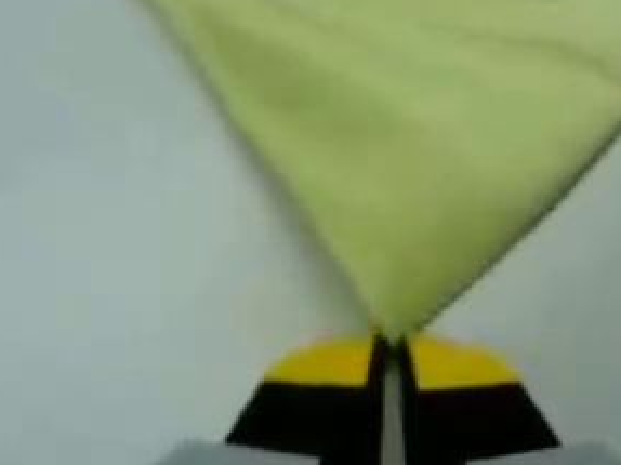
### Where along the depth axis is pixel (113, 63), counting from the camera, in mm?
145 mm

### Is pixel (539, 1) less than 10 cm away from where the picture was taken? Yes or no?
no

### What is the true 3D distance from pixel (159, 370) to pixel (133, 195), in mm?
51 mm

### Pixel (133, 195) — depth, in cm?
13.2 cm

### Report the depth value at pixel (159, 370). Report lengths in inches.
4.6 in

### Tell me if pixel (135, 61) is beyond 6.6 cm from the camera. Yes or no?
yes

